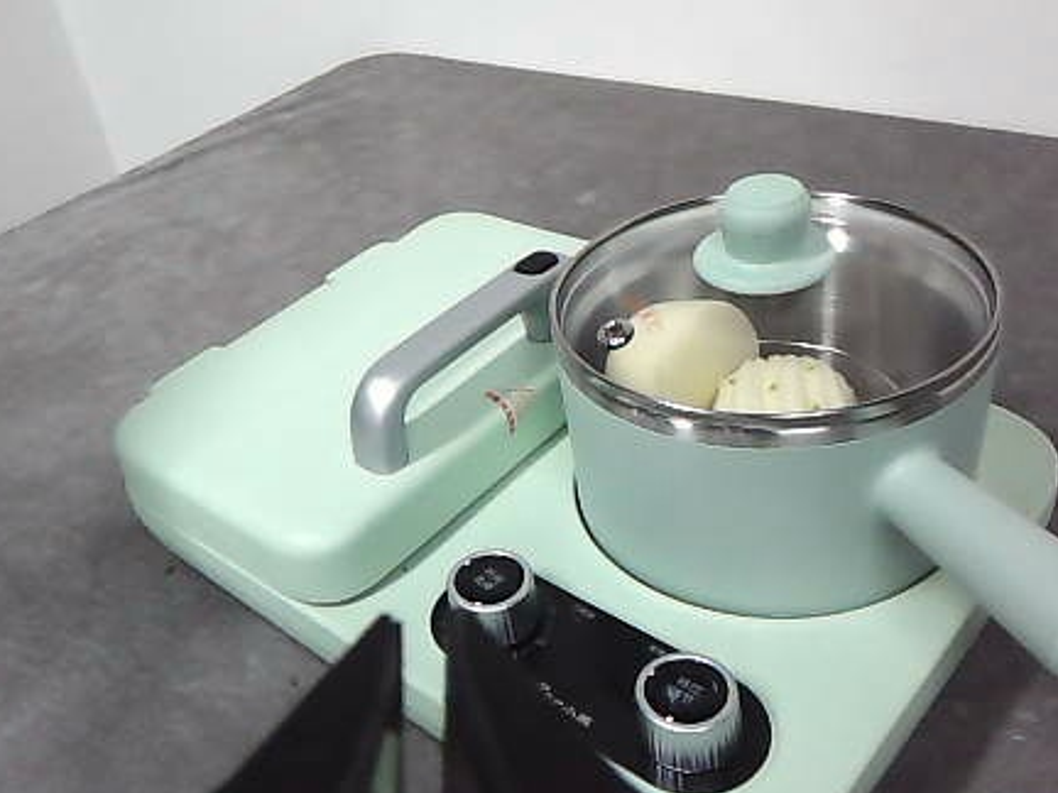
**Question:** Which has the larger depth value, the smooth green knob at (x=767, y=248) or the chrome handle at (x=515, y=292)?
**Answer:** the chrome handle

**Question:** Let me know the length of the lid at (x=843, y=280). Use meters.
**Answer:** ~0.152 m

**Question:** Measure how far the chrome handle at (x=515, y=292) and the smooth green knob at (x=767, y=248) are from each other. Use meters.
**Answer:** ~0.125 m

